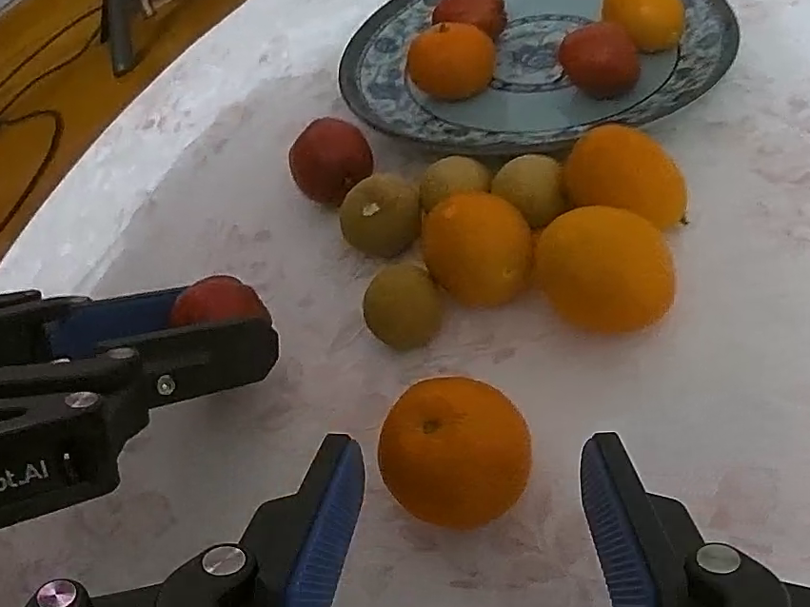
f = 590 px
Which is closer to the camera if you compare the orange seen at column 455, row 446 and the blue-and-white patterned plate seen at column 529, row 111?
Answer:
orange
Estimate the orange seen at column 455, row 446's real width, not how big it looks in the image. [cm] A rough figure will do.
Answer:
3
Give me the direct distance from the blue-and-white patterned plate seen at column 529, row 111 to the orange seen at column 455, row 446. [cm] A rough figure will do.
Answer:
15
